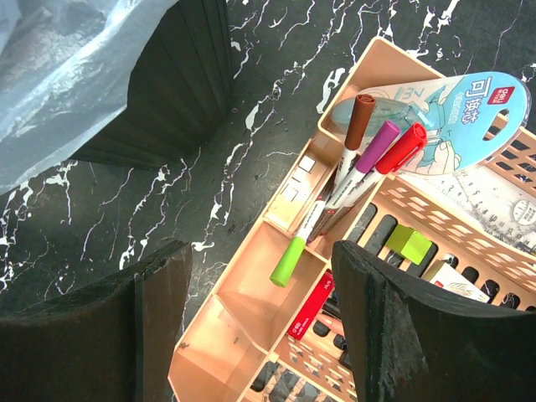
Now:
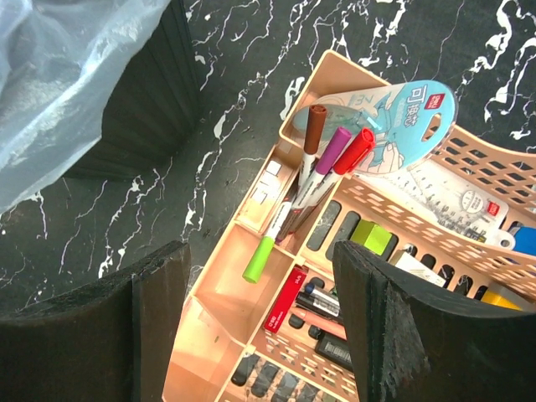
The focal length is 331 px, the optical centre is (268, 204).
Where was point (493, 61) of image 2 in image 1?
out of view
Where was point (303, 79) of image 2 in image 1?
[343, 70]
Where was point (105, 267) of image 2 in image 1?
[126, 257]
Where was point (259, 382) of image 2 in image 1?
[277, 389]
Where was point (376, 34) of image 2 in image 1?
[426, 24]
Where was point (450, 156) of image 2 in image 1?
[504, 160]
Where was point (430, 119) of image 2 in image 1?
[494, 115]
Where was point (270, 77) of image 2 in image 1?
[308, 67]
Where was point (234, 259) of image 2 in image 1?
[259, 258]
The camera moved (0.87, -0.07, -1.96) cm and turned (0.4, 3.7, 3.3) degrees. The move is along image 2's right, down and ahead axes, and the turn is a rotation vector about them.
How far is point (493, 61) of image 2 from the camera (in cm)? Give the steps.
Match in image 1: out of view, so can't triangulate
Depth by eye ≈ 37.0 cm
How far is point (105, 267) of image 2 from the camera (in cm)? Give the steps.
Match in image 1: (126, 257)
Lens distortion: small
Without the rotation = (126, 257) rotated by (-0.4, -3.7, -3.3) degrees = (103, 270)
Disparity in y = 270 − 267 = 3 px, too small to triangulate
Depth by eye ≈ 34.2 cm
